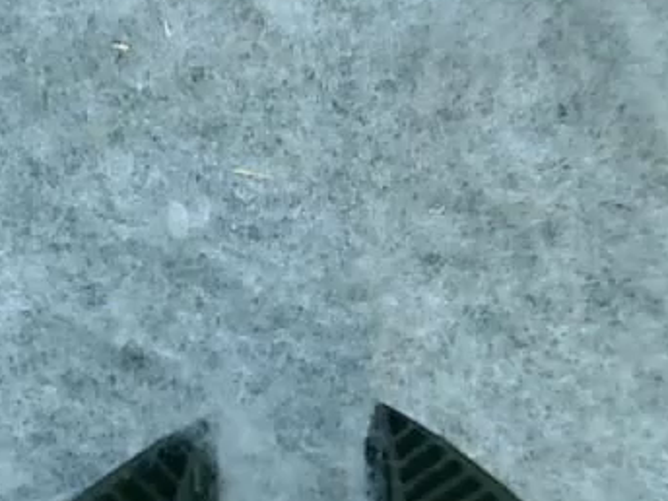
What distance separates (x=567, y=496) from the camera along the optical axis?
12.9cm

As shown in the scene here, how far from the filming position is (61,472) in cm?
12.7

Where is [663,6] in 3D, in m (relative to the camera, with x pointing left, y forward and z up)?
(-0.049, 0.138, 0.036)

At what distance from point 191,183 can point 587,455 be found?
0.233 feet

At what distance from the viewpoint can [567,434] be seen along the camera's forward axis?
0.130m

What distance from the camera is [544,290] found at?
0.133m

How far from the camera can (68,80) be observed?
134 mm

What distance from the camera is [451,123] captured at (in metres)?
0.135

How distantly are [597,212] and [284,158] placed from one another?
4.7cm

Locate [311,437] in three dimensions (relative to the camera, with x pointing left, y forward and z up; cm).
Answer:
(0.3, 12.9, -2.8)

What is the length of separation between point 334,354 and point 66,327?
0.041 meters

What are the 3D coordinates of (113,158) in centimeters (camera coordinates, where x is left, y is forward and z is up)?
(3.4, 13.3, 1.4)

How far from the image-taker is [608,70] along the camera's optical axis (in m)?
0.137

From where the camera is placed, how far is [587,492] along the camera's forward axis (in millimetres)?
129

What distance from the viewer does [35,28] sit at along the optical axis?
135 mm

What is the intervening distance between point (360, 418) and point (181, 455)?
28 mm
